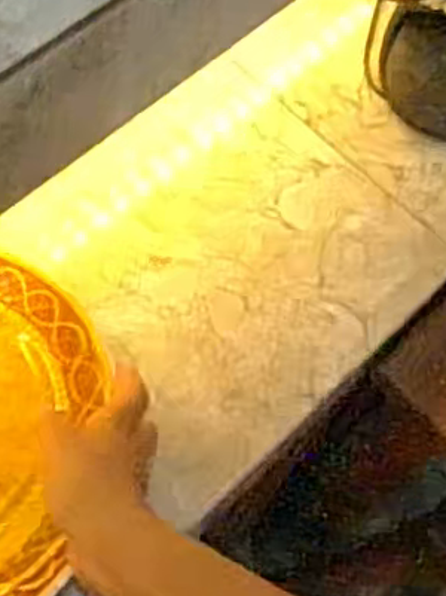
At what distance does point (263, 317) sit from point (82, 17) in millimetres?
325

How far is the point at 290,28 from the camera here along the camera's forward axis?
40.02 inches

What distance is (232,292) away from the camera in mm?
645

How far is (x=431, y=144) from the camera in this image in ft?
2.352

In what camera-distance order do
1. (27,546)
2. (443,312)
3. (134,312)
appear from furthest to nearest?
(443,312) > (134,312) > (27,546)

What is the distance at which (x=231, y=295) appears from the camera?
64.4cm

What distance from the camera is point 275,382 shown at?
62.2 centimetres

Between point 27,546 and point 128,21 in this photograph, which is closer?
point 128,21

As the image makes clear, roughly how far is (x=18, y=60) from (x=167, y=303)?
1.020 ft

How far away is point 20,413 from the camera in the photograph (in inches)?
22.94

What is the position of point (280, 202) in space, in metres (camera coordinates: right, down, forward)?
(0.043, -0.072, 0.677)

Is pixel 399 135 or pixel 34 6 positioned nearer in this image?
pixel 34 6

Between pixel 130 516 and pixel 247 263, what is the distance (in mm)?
240

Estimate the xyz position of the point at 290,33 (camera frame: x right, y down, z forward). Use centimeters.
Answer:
(7.8, -30.5, 101.8)

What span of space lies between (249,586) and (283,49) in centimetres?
71.8

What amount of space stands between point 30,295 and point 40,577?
0.180 meters

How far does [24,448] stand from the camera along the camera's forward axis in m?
0.575

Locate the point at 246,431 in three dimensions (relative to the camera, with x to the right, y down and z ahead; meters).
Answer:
(0.015, 0.088, 0.604)

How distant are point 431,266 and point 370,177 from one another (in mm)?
85

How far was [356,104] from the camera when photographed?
0.727 meters

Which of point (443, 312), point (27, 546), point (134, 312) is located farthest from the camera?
point (443, 312)

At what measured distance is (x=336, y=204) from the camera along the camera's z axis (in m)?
0.686

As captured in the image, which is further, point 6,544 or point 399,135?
point 399,135
